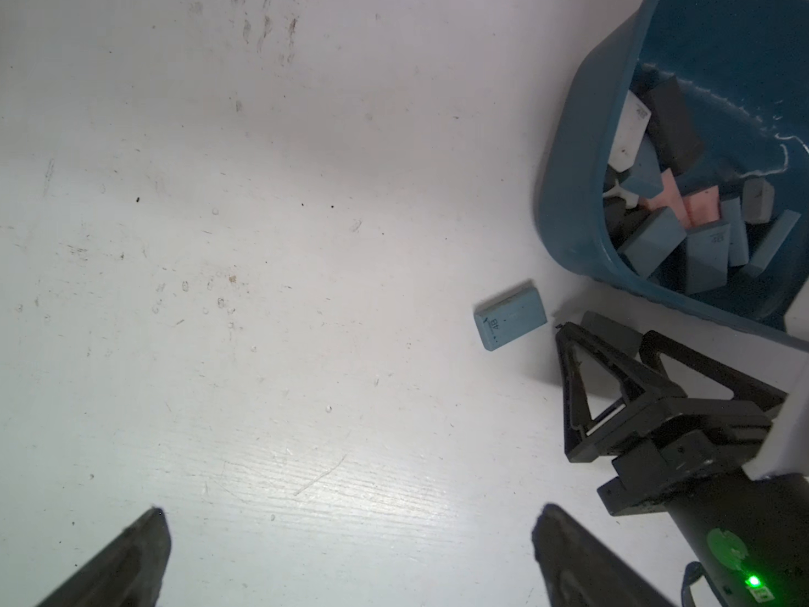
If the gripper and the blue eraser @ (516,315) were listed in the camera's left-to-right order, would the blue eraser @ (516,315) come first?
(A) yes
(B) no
(B)
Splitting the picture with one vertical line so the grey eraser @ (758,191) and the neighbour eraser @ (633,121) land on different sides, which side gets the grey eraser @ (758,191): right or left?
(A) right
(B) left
(A)
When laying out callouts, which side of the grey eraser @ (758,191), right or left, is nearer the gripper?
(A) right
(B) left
(B)
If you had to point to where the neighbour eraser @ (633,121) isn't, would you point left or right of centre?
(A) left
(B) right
(A)
